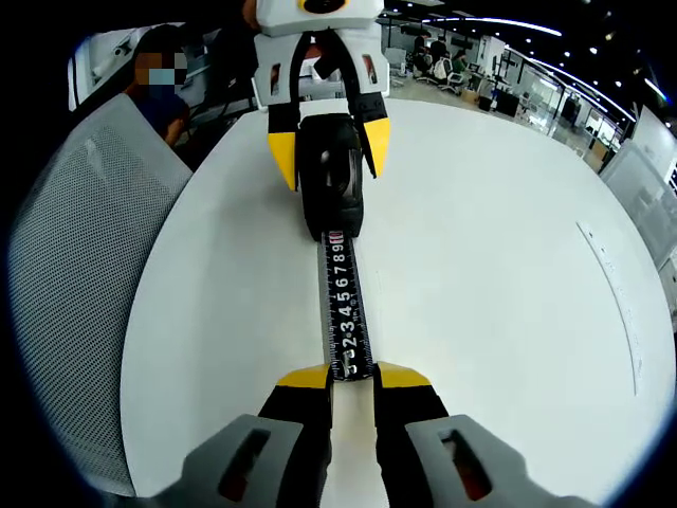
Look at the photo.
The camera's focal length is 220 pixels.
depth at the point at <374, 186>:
8.8 in
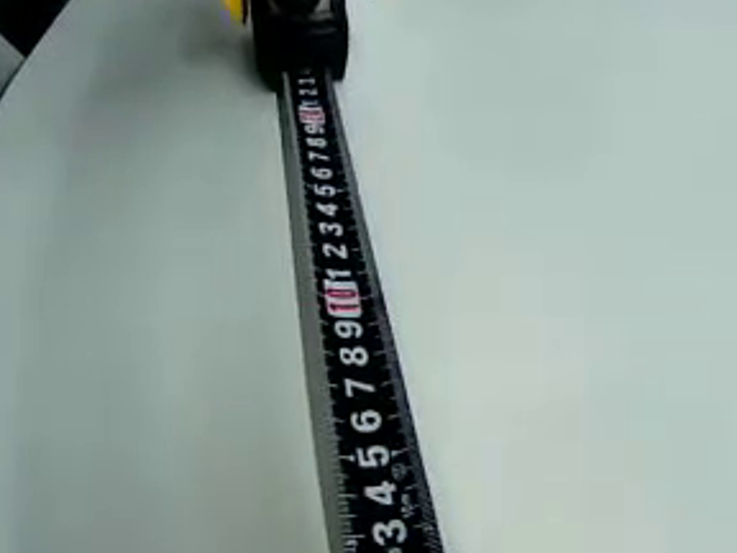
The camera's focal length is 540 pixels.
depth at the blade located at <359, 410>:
5.3 in
